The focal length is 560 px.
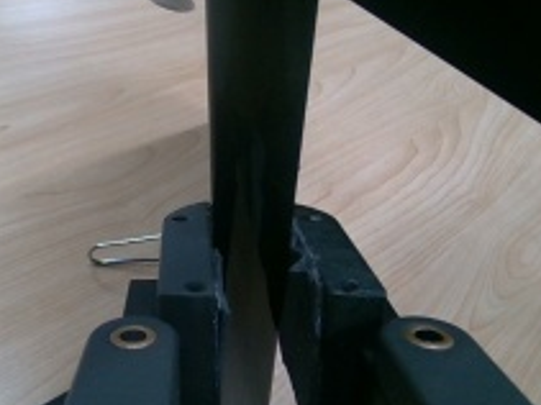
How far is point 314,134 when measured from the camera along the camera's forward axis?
0.459 m

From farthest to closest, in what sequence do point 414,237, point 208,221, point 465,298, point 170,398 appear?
point 414,237 → point 465,298 → point 208,221 → point 170,398

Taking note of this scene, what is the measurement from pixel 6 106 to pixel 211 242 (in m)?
0.308

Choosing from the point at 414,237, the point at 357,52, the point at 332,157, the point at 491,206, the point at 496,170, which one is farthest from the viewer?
the point at 357,52

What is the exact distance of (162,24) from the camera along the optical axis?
0.501m

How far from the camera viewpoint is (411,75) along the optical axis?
1.995 feet

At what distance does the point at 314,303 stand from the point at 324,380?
0.038 ft

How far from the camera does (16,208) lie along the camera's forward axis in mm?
291

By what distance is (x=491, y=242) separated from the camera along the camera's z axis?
1.441ft

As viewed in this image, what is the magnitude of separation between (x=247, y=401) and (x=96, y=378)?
0.053 meters

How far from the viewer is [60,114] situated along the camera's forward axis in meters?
0.361

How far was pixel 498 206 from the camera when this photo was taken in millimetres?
482

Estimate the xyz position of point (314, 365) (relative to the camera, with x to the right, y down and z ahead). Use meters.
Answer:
(0.006, 0.024, 0.084)

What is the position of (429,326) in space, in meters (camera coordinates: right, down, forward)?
(0.021, 0.017, 0.079)

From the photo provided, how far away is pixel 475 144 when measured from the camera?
54.8cm

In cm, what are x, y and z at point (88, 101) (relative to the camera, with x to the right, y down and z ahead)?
(-12.8, -7.1, 38.3)

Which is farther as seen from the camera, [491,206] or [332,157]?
[491,206]

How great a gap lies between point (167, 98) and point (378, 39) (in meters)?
0.314

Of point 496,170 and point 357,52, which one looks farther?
point 357,52

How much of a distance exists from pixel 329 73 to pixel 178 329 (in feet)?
1.614

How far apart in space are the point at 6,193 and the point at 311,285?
0.261 meters

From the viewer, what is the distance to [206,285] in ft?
0.265

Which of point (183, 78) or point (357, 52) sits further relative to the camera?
point (357, 52)
